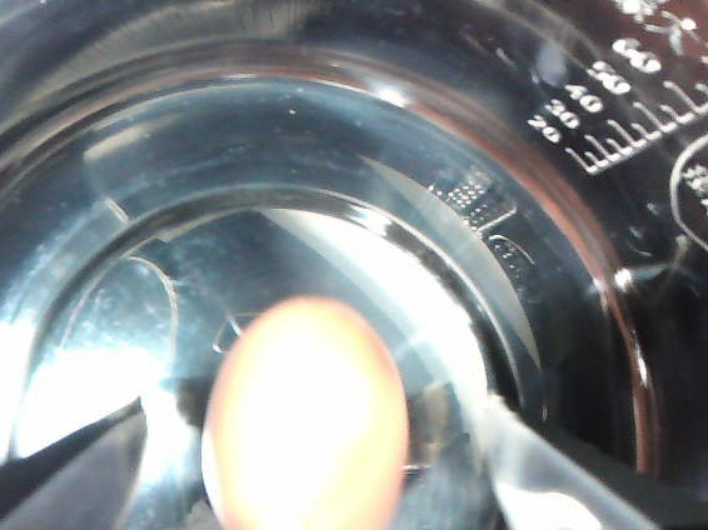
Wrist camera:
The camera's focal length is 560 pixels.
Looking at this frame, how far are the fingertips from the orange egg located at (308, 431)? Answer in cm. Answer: about 2.9 cm
